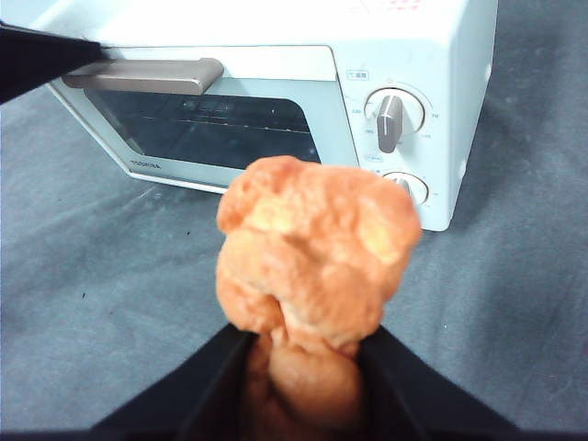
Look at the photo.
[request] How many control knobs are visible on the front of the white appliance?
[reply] Two knobs.
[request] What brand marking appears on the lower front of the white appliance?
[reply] The lower front of the appliance is marked with the word "TOSHIBA".
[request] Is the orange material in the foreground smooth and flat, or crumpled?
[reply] It is crumpled.
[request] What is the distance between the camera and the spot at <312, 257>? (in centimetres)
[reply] Approx. 9.7 cm
